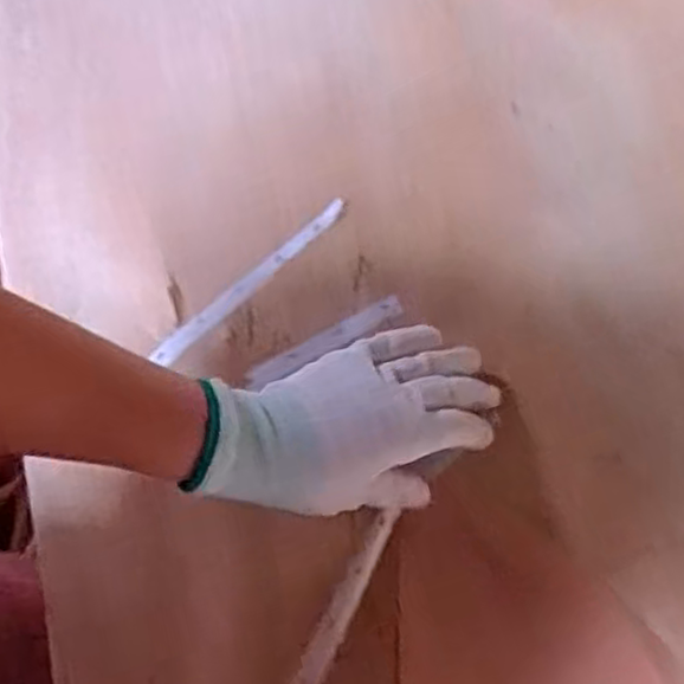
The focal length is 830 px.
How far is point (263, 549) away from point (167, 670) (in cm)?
9.2

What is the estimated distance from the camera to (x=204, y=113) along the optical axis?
610mm

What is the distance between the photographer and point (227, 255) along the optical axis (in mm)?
562

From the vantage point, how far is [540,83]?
58.4cm

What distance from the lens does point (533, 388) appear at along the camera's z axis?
0.520 metres

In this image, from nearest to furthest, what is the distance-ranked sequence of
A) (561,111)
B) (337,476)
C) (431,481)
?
1. (337,476)
2. (431,481)
3. (561,111)

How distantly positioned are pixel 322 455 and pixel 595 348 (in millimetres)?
215

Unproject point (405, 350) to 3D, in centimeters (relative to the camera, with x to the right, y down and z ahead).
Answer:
(3.7, 0.5, 48.3)

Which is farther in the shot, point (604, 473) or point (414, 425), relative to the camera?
point (604, 473)

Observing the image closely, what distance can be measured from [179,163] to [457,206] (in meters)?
0.202

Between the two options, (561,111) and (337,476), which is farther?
(561,111)

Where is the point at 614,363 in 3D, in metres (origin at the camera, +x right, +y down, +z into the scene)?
(0.176, 0.014, 0.531)

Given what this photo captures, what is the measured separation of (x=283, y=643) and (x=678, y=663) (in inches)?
9.28

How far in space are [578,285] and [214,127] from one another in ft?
0.929

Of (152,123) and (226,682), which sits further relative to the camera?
(152,123)

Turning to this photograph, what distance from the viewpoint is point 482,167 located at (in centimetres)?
57.2

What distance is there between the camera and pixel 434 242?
1.826 feet

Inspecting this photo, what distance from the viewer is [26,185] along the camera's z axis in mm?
594

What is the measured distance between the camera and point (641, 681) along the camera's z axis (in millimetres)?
466

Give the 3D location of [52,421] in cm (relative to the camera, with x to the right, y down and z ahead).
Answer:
(-13.1, 3.6, 37.8)

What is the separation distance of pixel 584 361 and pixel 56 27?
45.8 centimetres

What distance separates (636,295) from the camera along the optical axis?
54.9 cm

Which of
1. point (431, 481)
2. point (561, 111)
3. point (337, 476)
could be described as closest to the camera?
point (337, 476)
